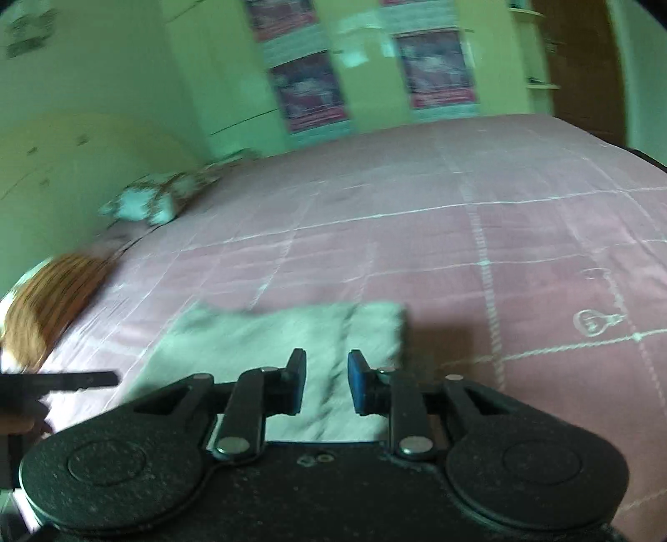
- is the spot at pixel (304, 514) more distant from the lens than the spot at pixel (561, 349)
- No.
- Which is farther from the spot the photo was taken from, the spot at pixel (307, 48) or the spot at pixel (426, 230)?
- The spot at pixel (307, 48).
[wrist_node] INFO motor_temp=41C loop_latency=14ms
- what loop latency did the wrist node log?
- The logged loop latency is 14 ms.
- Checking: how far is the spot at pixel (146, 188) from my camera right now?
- 95.5cm.
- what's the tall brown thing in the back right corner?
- It's a door.
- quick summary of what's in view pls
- A gripper faces a folded pale green cloth on a bed with a pink bedspread, with pillows on the left and a green wall with posters and a brown door behind.
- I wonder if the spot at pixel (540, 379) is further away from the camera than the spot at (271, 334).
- No.
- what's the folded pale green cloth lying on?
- It's lying on a bed with a pink bedspread.
